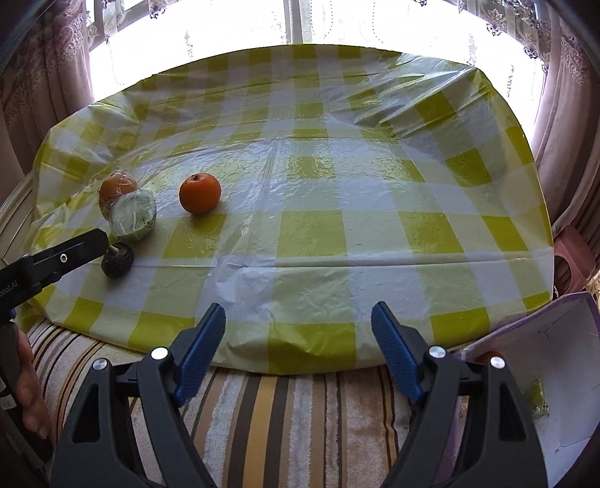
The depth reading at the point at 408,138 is 310 millimeters.
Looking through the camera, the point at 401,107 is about 316 millimeters away.
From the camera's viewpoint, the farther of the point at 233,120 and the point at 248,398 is the point at 233,120.
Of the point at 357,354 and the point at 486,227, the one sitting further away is the point at 486,227.
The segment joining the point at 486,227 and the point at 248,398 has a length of 276 millimeters.
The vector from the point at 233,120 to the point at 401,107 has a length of 332 millimeters.
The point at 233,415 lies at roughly 108 millimeters from the camera.
